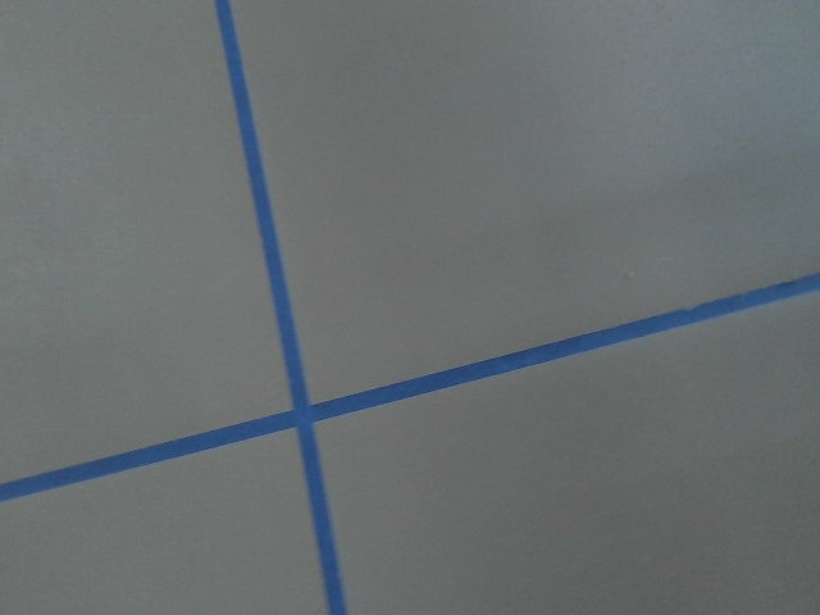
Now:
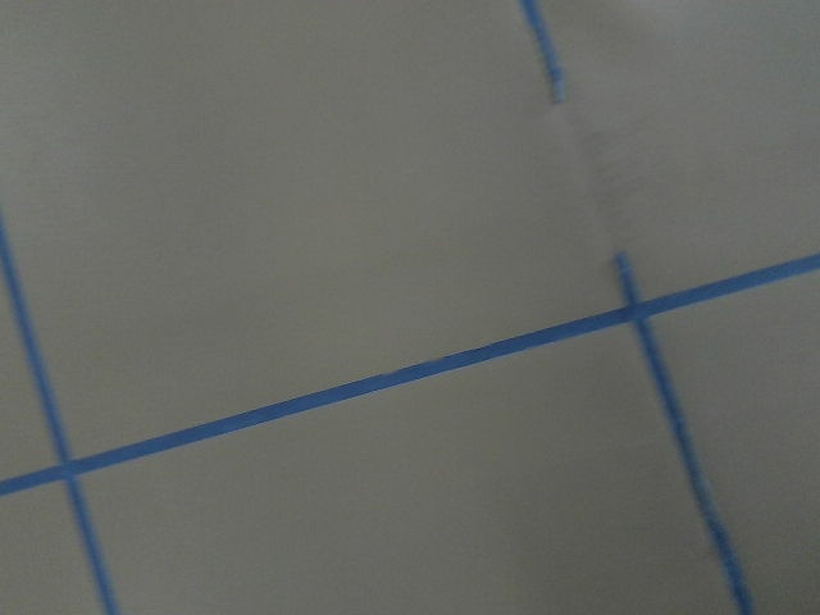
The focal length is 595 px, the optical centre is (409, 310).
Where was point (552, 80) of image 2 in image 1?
out of view
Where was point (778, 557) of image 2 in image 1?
out of view
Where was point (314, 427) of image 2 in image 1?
[603, 368]
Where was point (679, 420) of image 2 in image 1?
out of view
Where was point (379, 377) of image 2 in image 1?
[678, 313]
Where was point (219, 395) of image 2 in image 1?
[490, 330]
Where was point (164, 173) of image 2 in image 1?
[428, 94]
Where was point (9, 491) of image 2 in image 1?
[228, 441]
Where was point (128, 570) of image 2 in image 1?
[374, 540]
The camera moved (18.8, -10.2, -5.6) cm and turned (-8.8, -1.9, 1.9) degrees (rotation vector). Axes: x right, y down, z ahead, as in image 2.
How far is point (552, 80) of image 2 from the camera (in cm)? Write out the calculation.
Match in image 1: out of view, so can't triangulate
Depth ≈ 39.2 cm
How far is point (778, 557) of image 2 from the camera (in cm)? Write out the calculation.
Match in image 1: out of view, so can't triangulate
Depth ≈ 37.2 cm
